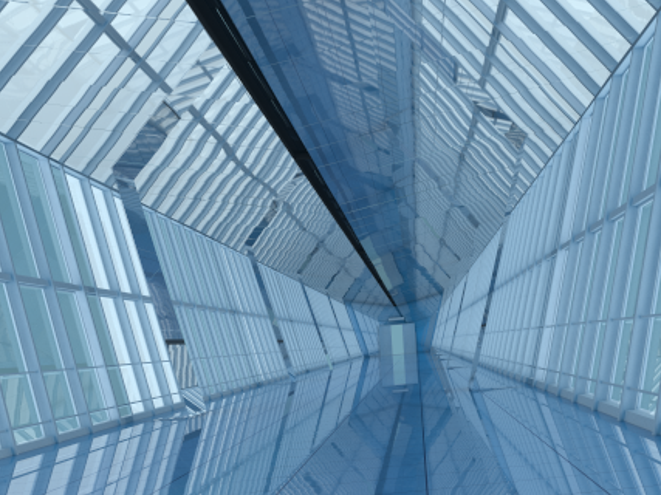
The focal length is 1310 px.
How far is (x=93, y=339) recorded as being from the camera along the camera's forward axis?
23.9m

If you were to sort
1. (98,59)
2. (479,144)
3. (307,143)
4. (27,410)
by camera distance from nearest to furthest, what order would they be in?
(98,59) < (307,143) < (479,144) < (27,410)

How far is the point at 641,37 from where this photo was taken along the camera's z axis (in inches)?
667

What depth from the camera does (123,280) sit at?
24394mm

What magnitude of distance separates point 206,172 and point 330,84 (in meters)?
8.71

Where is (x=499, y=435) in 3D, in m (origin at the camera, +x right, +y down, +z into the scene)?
(1.60, 1.69, 13.06)

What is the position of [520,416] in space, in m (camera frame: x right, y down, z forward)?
(2.14, 1.83, 15.51)

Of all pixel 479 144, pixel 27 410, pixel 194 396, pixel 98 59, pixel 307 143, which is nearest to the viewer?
pixel 98 59

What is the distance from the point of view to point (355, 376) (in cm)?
4364

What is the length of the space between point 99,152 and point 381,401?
244 inches

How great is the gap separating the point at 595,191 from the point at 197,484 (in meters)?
10.00

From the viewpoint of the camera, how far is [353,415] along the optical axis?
63.9ft

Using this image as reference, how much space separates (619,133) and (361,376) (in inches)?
1026

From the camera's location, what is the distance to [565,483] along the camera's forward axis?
859cm

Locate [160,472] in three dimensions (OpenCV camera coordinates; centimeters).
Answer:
(-144, 185, 1269)

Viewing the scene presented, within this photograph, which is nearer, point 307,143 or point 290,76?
point 290,76

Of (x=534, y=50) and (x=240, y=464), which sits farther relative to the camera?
(x=534, y=50)

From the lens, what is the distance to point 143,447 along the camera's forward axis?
16669 mm

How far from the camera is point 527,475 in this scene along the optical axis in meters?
9.26

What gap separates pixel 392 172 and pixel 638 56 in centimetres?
731

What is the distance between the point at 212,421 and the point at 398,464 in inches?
433

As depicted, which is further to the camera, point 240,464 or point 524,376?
point 524,376

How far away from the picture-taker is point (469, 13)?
13.1 m
